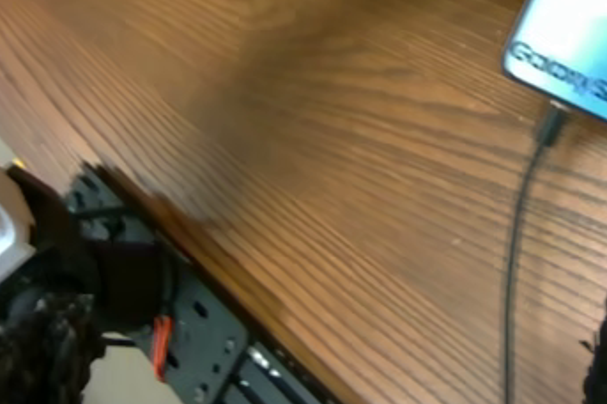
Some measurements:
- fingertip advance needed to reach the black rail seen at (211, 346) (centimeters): 22
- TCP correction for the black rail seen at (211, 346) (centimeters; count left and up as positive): [+9, -23]
